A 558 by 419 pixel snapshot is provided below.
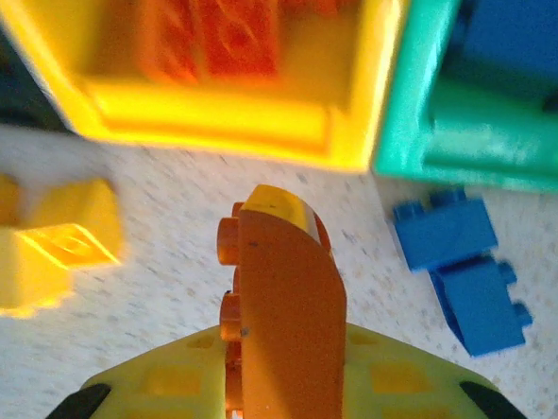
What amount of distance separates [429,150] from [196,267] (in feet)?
0.388

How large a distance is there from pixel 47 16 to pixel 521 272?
20.3cm

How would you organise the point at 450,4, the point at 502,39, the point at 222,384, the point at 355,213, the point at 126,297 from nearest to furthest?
the point at 222,384 → the point at 450,4 → the point at 502,39 → the point at 355,213 → the point at 126,297

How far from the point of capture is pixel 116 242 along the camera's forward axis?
0.181 m

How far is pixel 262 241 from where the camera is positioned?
0.236 ft

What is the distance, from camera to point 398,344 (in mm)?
77

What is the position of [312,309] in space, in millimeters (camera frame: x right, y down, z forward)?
(6, 19, 72)

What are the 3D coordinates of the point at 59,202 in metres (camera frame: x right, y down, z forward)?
(-0.102, -0.003, 0.170)

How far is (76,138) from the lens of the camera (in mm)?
190

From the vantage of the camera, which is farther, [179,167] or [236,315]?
[179,167]

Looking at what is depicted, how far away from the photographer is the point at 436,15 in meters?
0.087

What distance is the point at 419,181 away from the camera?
0.161m

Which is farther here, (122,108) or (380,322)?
(380,322)

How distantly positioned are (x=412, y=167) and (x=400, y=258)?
5.3 centimetres

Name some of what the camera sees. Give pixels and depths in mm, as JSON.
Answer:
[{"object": "orange-red lego", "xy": [285, 298], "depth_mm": 72}, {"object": "green bin", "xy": [417, 117], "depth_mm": 111}, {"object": "yellow bin", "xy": [229, 117], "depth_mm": 132}]

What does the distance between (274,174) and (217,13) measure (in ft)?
0.231

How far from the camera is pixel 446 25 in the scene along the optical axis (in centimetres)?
8.8

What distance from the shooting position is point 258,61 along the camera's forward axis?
146 millimetres
